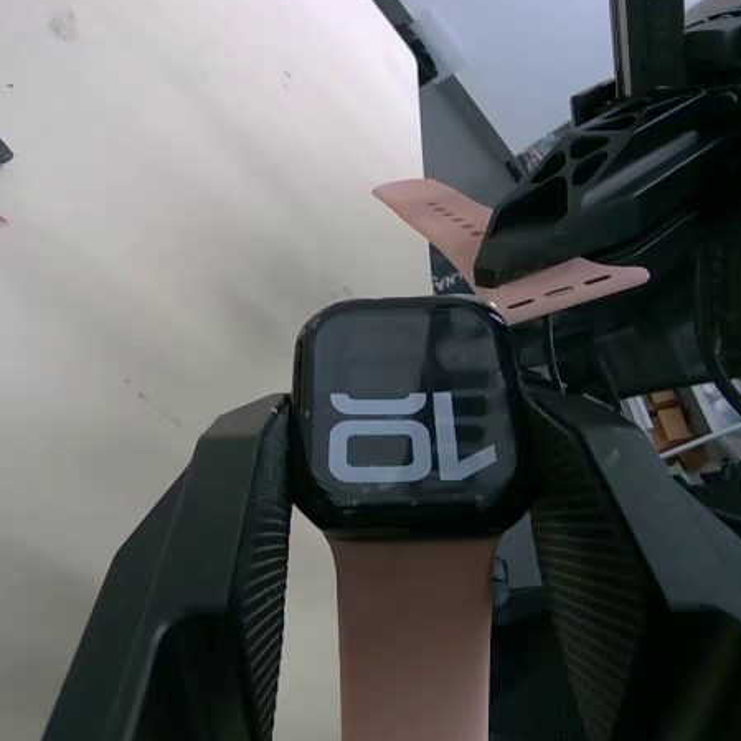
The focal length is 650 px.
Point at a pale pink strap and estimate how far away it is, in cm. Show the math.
Pixel: (413, 596)
Edge pixels: (340, 641), (488, 640)
Size in pixels = √((488 − 340)² + (641 − 640)²) = 148 px
True size ≈ 2.2 cm
Depth = focal length × true size / size in pixels = 650 × 2.2 / 148 = 9.7 cm
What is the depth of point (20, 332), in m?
0.148
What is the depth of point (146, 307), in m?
0.182
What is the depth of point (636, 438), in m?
0.075
